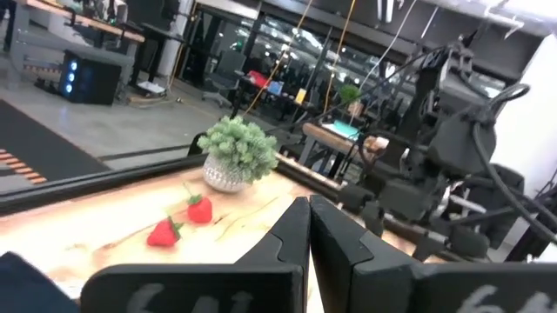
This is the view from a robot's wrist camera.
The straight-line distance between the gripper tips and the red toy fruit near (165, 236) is 289 millimeters.
